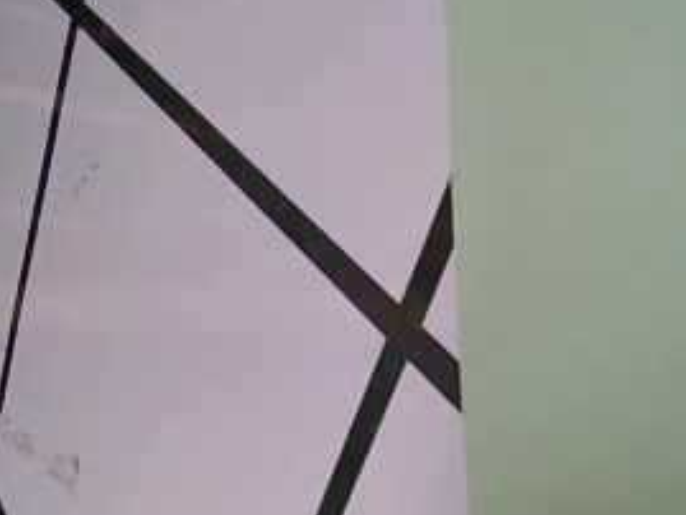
Query: From where this photo was taken, how far away is the paper @ (677, 251) (millimeters)?
Result: 71
Query: From where this photo was taken, how far away is the spot at pixel (6, 90) (millimeters)?
Result: 201
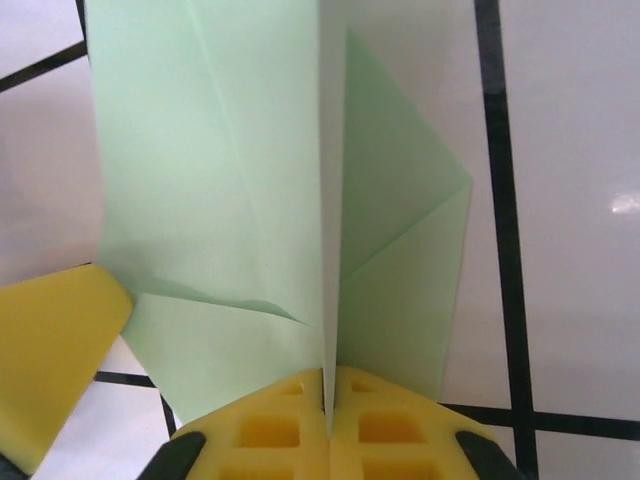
Query: From where this photo was taken, how far away is the spot at pixel (283, 243) (millimeters)?
Result: 94
Query: From where this photo was taken, how far away is the mint-green paper @ (230, 200) (millimeters)?
Result: 97
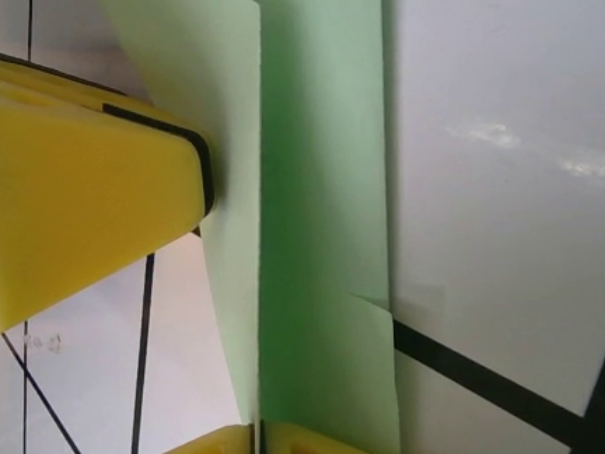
Query: From where this photo was taken, how far away is the spot at pixel (343, 216) (millimeters)?
Result: 84
Query: From where this photo was taken, how far away is the spot at pixel (2, 94) (millimeters)?
Result: 79
